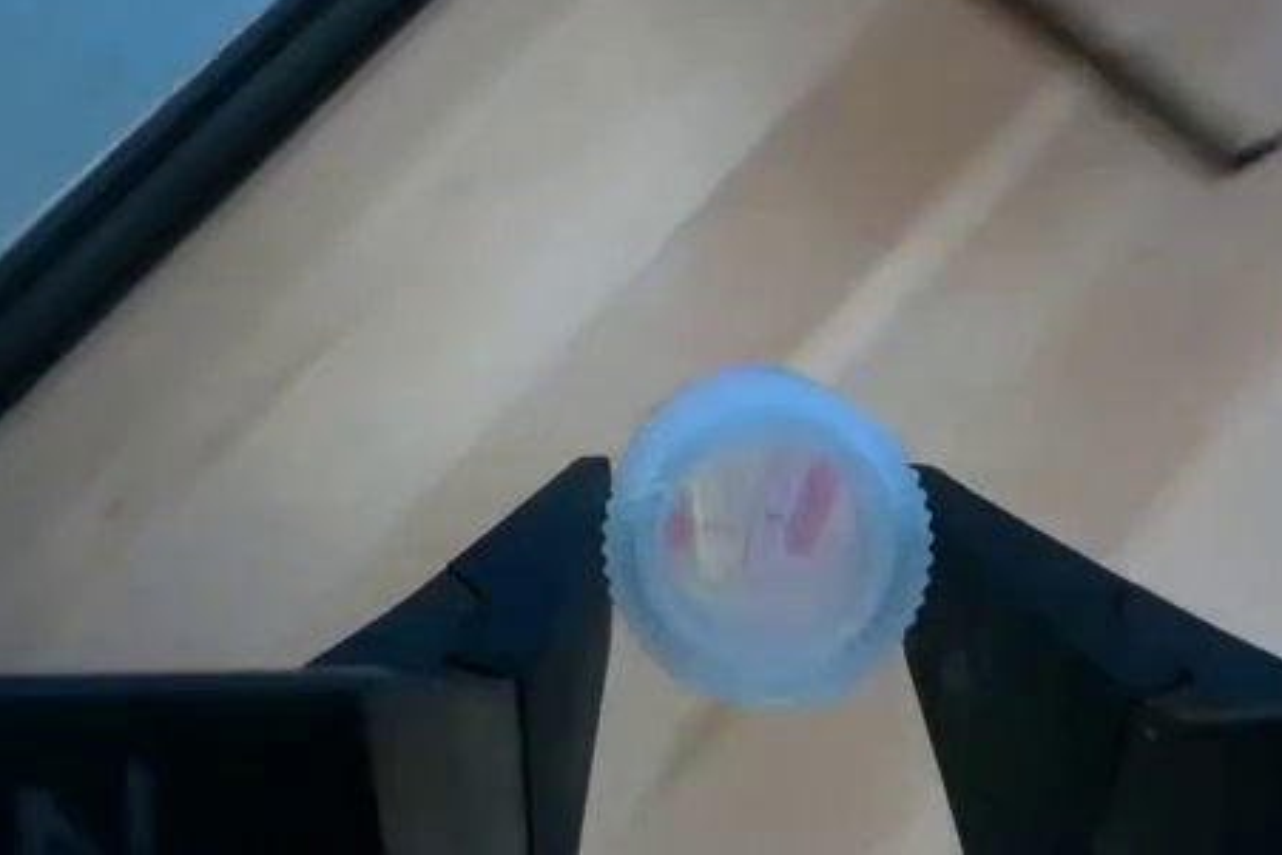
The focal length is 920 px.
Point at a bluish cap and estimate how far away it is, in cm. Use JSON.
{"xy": [757, 538], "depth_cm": 8.9}
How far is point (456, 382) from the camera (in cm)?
24.5
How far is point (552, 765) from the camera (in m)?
0.068
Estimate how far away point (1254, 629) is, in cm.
22.7
